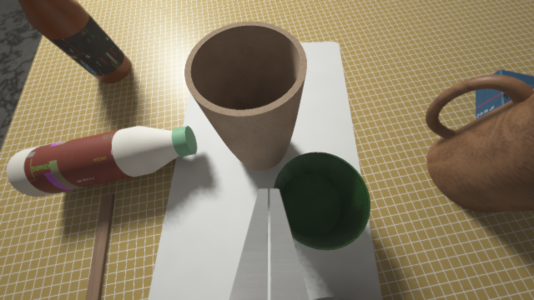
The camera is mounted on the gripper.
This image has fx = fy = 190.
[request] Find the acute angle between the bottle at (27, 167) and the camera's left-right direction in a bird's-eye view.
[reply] 12 degrees.
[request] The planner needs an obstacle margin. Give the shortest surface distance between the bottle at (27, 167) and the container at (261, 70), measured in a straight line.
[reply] 3.7 cm.
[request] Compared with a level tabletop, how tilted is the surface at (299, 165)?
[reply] 86 degrees.
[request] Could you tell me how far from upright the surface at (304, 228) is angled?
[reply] 90 degrees.
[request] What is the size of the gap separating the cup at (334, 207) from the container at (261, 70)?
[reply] 1.3 cm.
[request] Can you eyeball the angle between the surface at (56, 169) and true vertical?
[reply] 59 degrees.
